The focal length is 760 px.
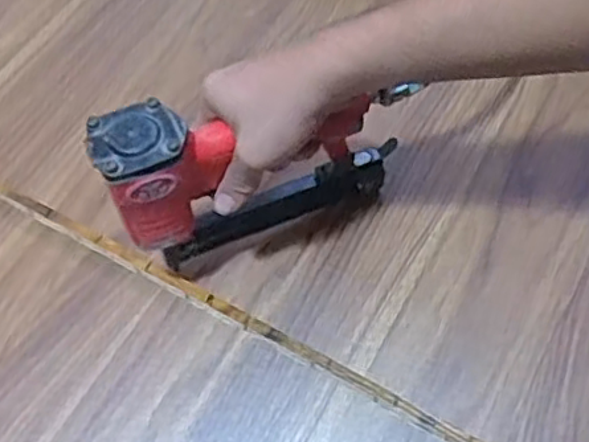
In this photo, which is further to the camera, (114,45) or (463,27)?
(114,45)

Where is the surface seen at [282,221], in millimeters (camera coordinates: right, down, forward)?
(-9, 0, 659)

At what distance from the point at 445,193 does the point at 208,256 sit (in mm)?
214

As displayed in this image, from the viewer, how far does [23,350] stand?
2.091 ft

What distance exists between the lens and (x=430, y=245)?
0.646 m

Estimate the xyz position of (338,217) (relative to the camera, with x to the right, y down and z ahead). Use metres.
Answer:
(0.039, -0.003, 0.663)

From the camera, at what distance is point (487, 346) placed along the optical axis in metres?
0.600

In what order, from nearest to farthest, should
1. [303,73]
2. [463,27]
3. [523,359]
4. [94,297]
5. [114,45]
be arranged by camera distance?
[463,27], [303,73], [523,359], [94,297], [114,45]

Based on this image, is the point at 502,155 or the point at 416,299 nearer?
the point at 416,299

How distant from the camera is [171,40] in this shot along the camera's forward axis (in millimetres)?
789

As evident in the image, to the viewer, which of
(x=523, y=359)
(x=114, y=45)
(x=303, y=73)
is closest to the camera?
(x=303, y=73)

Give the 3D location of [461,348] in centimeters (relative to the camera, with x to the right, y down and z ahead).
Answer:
(13.4, 10.2, 60.2)

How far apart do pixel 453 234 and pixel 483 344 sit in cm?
10.0

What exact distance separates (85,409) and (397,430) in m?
0.239

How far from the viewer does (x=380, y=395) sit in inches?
22.87

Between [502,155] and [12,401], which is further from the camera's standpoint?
[502,155]

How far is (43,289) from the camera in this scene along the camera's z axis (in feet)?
2.170

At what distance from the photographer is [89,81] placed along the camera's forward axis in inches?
30.28

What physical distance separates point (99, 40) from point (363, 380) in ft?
1.487

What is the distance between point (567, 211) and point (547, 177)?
0.126ft

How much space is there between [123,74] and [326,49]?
36.4 cm

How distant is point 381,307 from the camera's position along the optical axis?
625mm

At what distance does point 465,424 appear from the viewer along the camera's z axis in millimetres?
565
